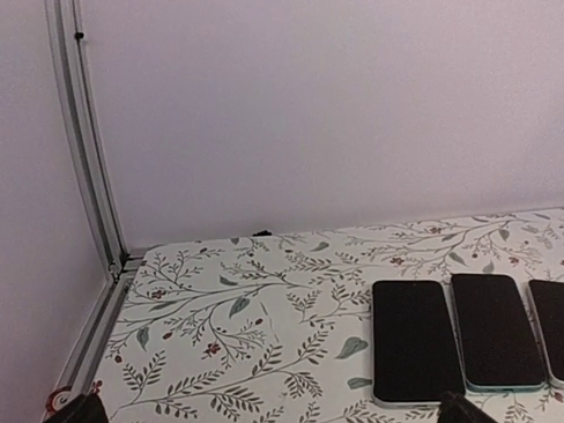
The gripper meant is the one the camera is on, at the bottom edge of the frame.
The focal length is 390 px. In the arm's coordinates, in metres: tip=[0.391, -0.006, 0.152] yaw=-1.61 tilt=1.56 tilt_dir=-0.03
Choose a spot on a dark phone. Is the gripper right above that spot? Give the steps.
Dark phone: at (416, 360)
Going straight down, the gripper lands: below the picture
Gap right in the picture ≈ 0.103 m
Gap up in the picture ≈ 0.143 m
Picture right, in the arm's axes = (cos(yaw), sin(yaw)) = (cos(-1.61), sin(-1.61)) = (-0.039, -0.999)
Picture up, in the arm's axes = (-sin(yaw), cos(yaw)) = (0.999, -0.039)
Move = gap right · picture right + gap up · picture up = 0.103 · (-0.039, -0.999) + 0.143 · (0.999, -0.039) = (0.139, -0.108) m
New position = tip + move = (0.391, -0.006) + (0.139, -0.108) = (0.530, -0.114) m
Distance to move = √(0.139² + (-0.108)²) = 0.176 m
Lined up (within 0.02 m)? 0.176 ≥ 0.02, so no
